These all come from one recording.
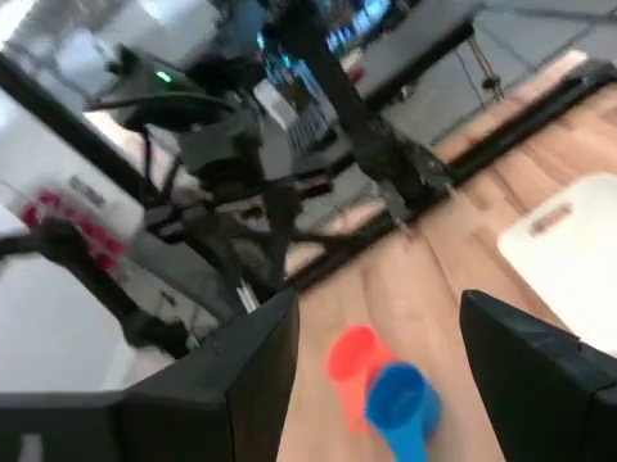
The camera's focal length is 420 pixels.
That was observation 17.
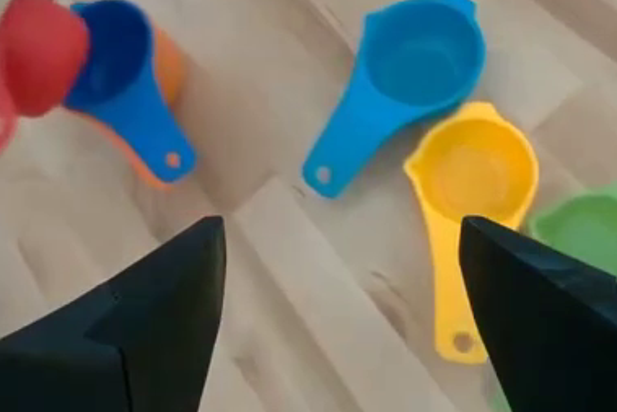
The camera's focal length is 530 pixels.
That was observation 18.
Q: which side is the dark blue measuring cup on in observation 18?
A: Left.
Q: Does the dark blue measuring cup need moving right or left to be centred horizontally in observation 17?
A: Left.
